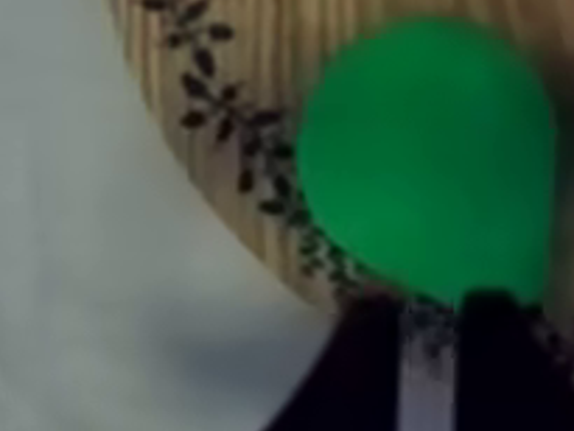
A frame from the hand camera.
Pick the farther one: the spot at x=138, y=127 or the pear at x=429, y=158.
spot at x=138, y=127
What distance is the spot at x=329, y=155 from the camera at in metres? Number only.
0.270
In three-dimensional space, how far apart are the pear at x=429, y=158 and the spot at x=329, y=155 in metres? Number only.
0.025
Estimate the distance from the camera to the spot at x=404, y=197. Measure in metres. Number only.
0.265
